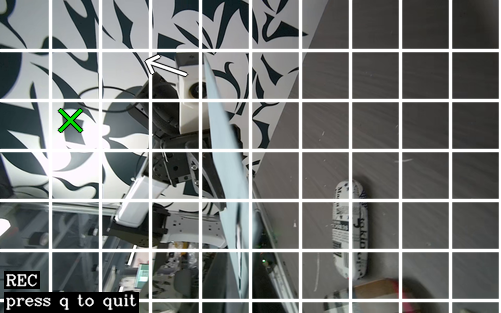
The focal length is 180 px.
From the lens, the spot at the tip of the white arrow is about 22.3 inches away.
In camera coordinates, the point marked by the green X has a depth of 23.8 inches.
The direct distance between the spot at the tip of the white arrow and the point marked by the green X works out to 13.2 inches.
